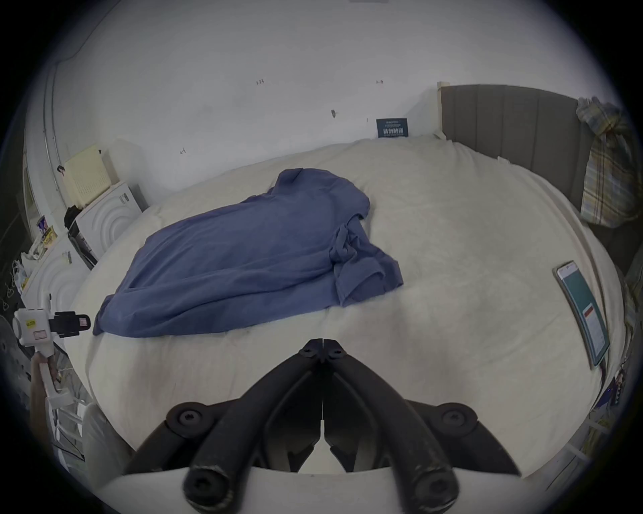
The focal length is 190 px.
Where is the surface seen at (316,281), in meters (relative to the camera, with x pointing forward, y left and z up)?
(0.211, 0.005, -0.027)

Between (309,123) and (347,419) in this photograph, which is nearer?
(347,419)

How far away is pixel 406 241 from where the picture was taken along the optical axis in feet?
0.765

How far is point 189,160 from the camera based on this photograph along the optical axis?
0.948 metres

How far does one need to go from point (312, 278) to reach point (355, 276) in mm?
52

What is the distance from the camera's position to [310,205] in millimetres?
342

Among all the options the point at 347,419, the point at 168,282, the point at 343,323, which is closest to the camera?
the point at 347,419

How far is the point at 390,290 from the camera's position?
0.617 ft

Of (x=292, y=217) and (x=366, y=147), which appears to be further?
(x=366, y=147)

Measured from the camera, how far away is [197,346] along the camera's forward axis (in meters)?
0.181

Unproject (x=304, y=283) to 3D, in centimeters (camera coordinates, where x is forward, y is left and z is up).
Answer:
(21.1, 1.9, -3.0)

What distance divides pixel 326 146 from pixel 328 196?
0.700 m

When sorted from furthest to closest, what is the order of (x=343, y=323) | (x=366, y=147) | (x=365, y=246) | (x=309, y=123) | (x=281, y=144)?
(x=281, y=144) → (x=309, y=123) → (x=366, y=147) → (x=365, y=246) → (x=343, y=323)

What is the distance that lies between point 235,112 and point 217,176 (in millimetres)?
385

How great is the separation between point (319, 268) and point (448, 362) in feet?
0.542

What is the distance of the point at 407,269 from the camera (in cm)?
20.3

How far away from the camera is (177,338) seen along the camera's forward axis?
0.192 meters

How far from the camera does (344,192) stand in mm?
338

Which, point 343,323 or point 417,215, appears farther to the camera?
point 417,215

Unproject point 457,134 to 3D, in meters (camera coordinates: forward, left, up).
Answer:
(0.592, -0.612, 0.554)

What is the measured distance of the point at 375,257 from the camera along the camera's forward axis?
0.207 m

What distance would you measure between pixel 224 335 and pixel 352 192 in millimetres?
302

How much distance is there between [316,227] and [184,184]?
1.323 m
